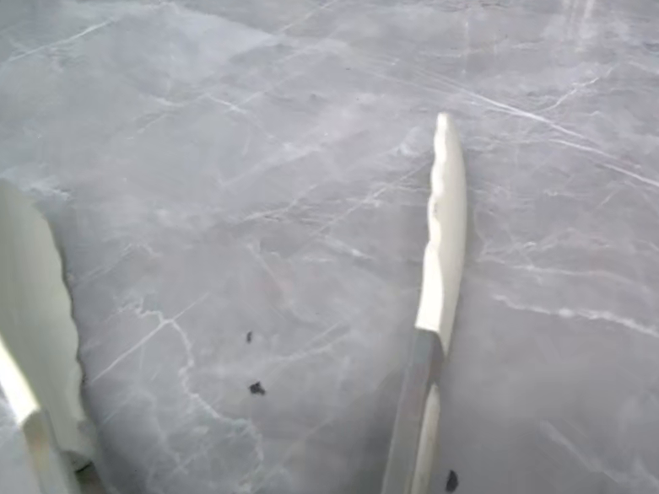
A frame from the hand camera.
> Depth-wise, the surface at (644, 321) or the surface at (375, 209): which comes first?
the surface at (644, 321)
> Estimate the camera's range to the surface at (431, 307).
0.182 meters
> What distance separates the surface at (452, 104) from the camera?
0.253 meters
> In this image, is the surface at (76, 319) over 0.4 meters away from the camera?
no
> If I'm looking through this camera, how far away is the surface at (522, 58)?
0.267 meters
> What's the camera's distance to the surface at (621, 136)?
0.230 meters
